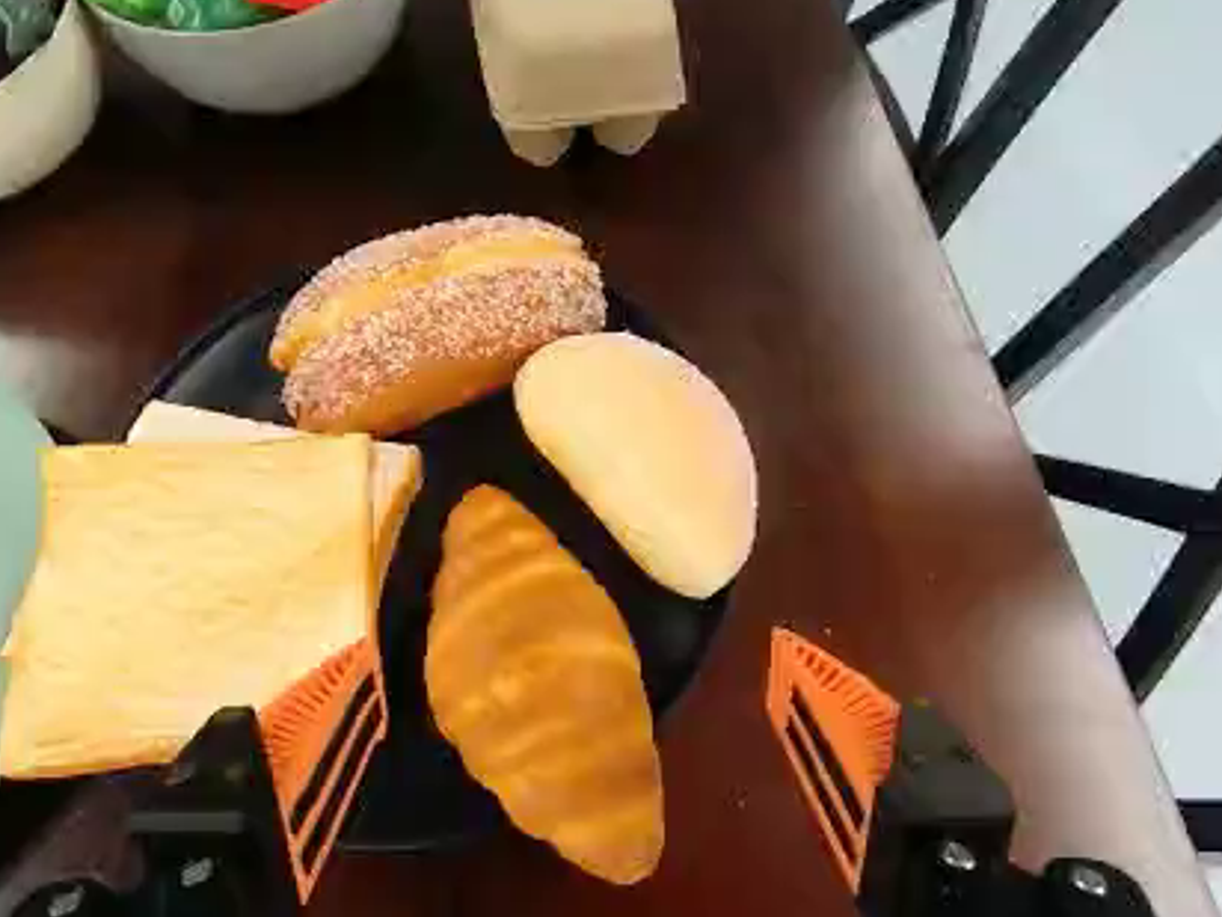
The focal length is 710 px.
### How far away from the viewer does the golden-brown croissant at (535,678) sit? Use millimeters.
It's roughly 211 mm from the lens.

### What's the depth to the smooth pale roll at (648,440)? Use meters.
Approximately 0.243 m.

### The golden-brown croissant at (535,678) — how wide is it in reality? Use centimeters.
I'd estimate 6.5 cm.

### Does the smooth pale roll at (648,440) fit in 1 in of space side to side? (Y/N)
N

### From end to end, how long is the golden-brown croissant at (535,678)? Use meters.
It measures roughly 0.109 m.

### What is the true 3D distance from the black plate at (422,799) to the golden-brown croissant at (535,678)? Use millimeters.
It's about 69 mm.

